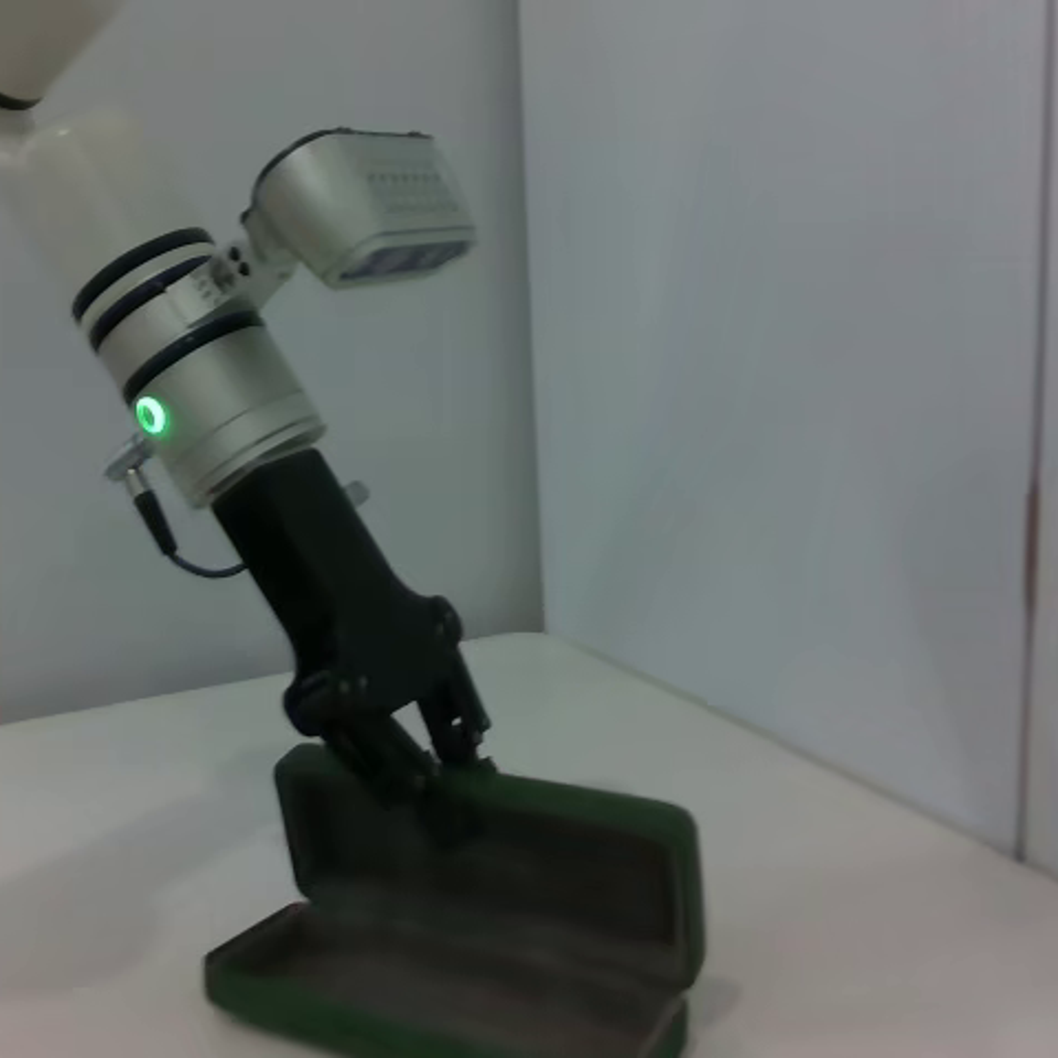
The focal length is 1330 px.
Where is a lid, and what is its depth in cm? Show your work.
Position in the image: (578, 876)
Opposite edges: (473, 945), (508, 776)
Size in the image = √((508 − 473)² + (945 − 776)²) = 173 px
Physical size ≈ 6.3 cm
Distance = focal length × physical size / size in the image = 1330 × 6.3 / 173 = 48.4 cm
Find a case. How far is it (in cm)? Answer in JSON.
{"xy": [543, 937], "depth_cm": 46.8}
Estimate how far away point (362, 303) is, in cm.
85.2
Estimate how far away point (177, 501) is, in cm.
83.5
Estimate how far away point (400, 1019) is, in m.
0.435
